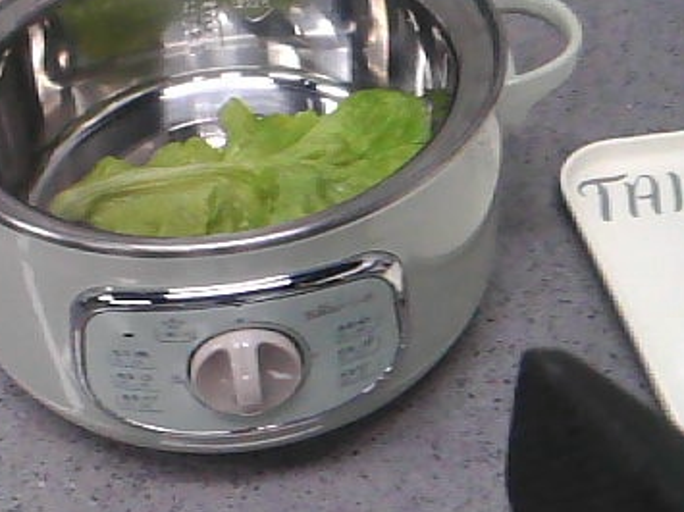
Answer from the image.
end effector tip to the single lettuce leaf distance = 30.7 centimetres
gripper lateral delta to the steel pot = left by 7.2 centimetres
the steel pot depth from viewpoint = 33.9 centimetres
